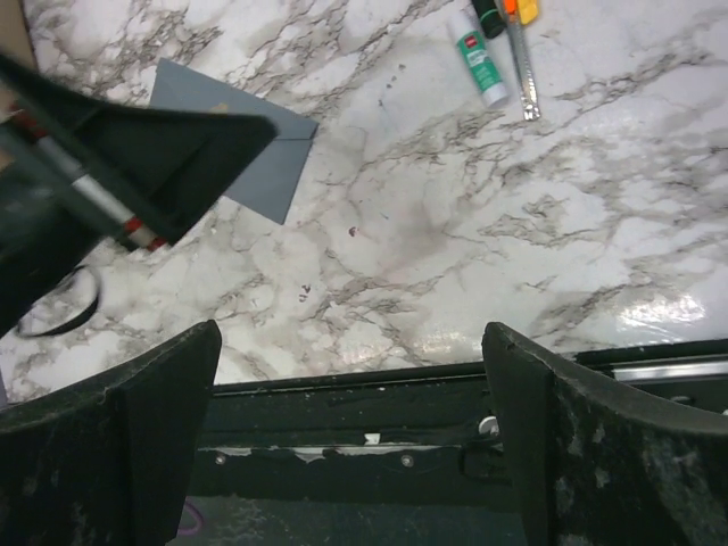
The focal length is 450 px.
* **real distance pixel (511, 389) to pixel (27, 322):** 76.8cm.
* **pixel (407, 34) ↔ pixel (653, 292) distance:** 29.9cm.
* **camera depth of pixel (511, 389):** 12.1cm.
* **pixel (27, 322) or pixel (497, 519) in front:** Pixel (497, 519).
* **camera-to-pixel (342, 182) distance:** 43.5cm.
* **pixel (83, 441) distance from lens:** 7.9cm.
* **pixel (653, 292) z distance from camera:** 34.4cm.
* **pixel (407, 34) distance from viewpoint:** 39.4cm.
